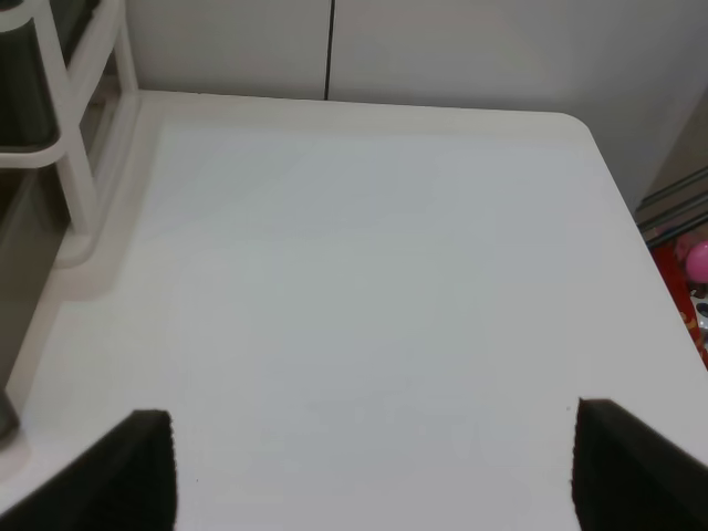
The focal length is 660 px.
farther object (the point at (574, 357) | the point at (510, 183)):
the point at (510, 183)
the point at (666, 483) to the point at (510, 183) dist:
20.1 inches
the point at (40, 330) depth (from camera):
17.5 inches
less depth (the point at (297, 246) vs the point at (431, 143)):
the point at (297, 246)
